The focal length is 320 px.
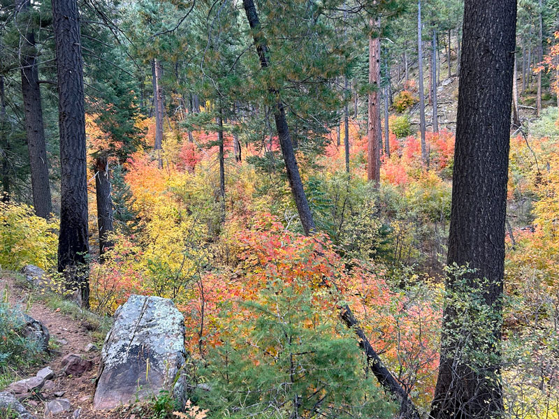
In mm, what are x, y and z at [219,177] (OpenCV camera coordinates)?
(-3188, -1677, 16828)

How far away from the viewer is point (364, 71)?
24828mm

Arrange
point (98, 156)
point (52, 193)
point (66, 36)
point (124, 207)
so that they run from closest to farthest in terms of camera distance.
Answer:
point (66, 36)
point (98, 156)
point (124, 207)
point (52, 193)

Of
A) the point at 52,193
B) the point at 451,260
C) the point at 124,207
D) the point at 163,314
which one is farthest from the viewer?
the point at 52,193

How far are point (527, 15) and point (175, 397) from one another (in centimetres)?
3589

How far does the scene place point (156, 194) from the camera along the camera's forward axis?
52.0 feet

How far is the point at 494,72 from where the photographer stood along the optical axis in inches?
147

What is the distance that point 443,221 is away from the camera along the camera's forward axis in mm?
14180

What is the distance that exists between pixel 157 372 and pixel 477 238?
3.78m

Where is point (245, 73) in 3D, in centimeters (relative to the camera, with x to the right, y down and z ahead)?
(-59, -237, 555)

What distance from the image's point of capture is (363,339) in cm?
398

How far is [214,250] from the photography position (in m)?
9.84

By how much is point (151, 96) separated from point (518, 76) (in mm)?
34148

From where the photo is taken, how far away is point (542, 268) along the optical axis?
935 centimetres

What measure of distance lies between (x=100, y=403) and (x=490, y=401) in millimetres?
3896

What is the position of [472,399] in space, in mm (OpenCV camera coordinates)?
(2113, 2090, 3502)

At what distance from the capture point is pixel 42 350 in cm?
316

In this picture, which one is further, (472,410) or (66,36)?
(66,36)

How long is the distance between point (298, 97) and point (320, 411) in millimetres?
4594

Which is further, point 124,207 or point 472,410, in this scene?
point 124,207

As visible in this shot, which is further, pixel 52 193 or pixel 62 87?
pixel 52 193

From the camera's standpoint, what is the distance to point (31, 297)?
4609 millimetres

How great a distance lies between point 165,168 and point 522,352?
1915cm
